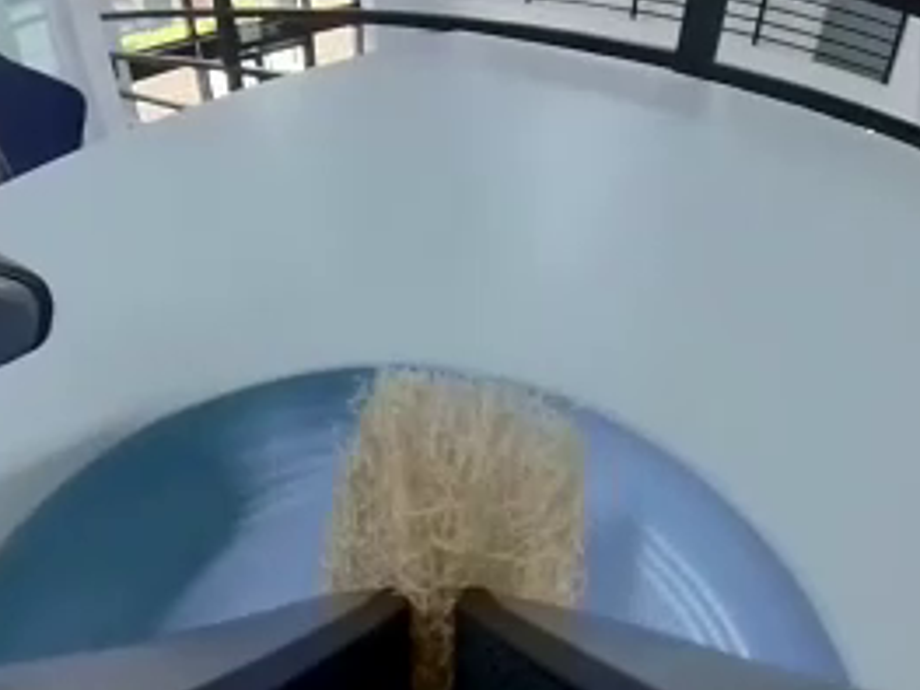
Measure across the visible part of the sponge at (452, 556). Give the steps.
Actual span ≈ 6.1 cm
Edges: (327, 556), (582, 556)
Span in the image = 582 − 327 = 255 px
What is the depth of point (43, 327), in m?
0.14
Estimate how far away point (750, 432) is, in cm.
22.3
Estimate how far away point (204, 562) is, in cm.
17.3
